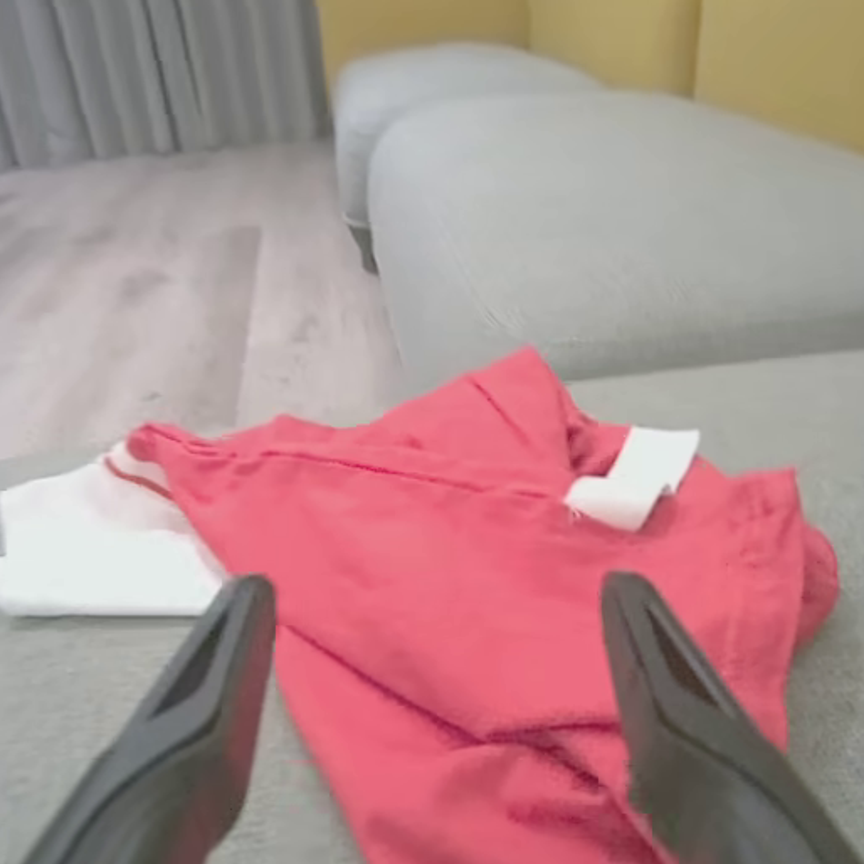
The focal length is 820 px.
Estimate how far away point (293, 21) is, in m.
3.136
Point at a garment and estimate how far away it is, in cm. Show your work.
Position in the image: (439, 637)
Edges: (319, 767), (785, 469)
Size in pixels = √((785 − 319)² + (767 − 469)²) = 553 px
Real size ≈ 16.0 cm
Depth = focal length × real size ÷ size in pixels = 820 × 16.0 ÷ 553 = 23.7 cm
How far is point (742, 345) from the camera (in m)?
0.604
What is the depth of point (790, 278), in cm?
62.7
